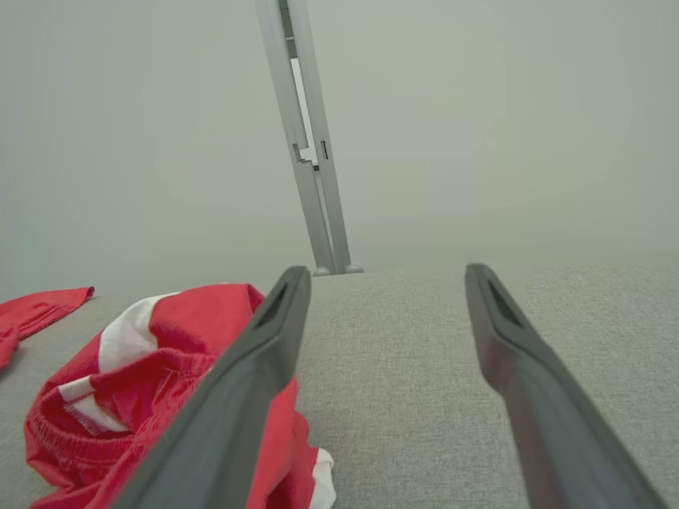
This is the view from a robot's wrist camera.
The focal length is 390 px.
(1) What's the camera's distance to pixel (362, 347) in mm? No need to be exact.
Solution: That's 350 millimeters.
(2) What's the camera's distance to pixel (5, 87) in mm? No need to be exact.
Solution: That's 794 millimeters.
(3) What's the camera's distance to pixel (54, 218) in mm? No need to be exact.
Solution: That's 900 millimeters.
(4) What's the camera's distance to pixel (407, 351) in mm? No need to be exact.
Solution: That's 334 millimeters.
